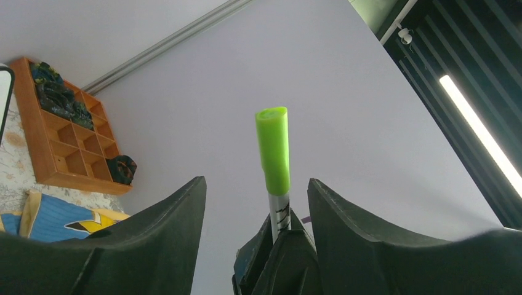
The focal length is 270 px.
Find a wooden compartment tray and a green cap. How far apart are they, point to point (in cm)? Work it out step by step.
Wooden compartment tray: pixel (69, 149), depth ≈ 65.0 cm
Green cap: pixel (273, 117), depth ≈ 9.8 cm
Offset in the image plane ≈ 48.2 cm
Depth offset = 65.0 − 9.8 = 55.2 cm
Straight-line distance = √(offset in the image plane² + depth offset²) = √(48.2² + 55.2²) = 73.3 cm
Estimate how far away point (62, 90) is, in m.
0.689
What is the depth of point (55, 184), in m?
0.586
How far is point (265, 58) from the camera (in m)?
0.867
